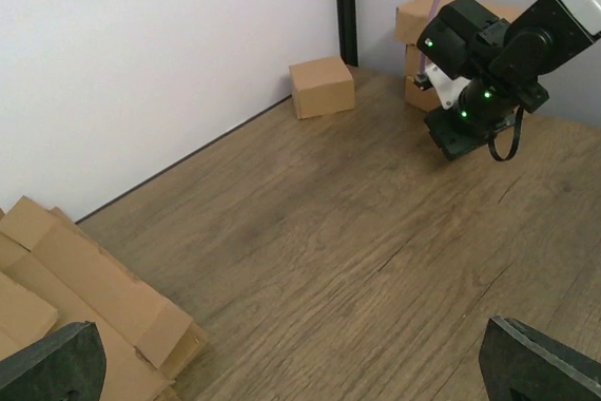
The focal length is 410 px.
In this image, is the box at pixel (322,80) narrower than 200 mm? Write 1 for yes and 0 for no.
1
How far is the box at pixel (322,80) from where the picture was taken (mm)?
about 735 mm
